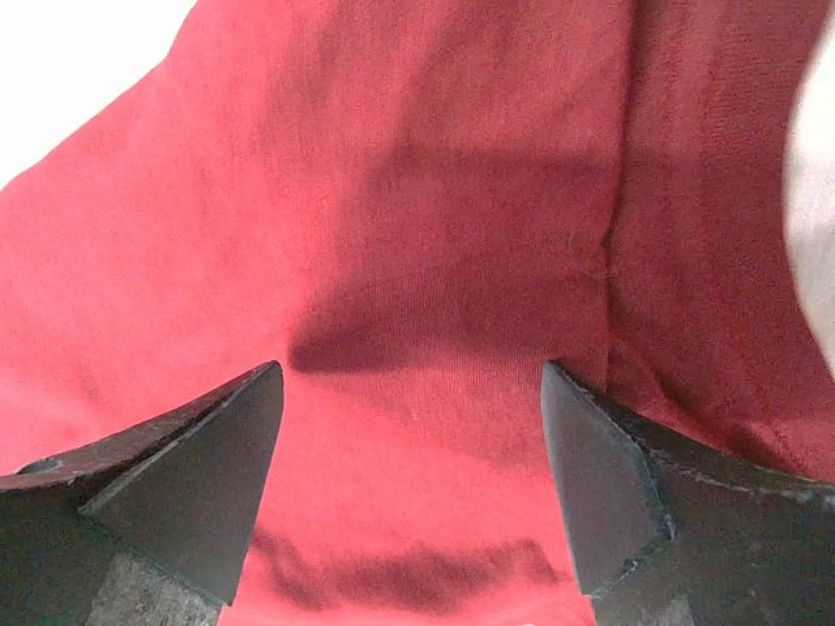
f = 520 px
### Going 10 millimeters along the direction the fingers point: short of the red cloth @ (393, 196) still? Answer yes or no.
Yes

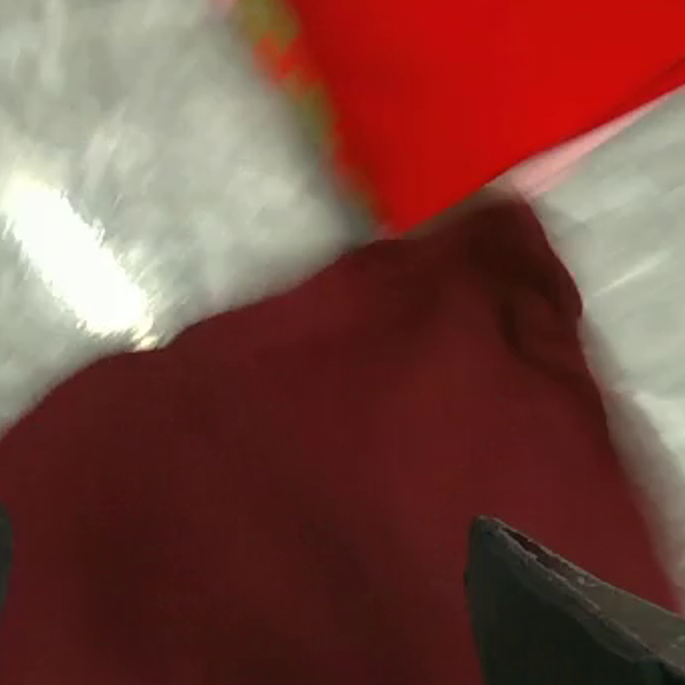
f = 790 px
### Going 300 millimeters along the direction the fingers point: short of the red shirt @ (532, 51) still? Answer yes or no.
No

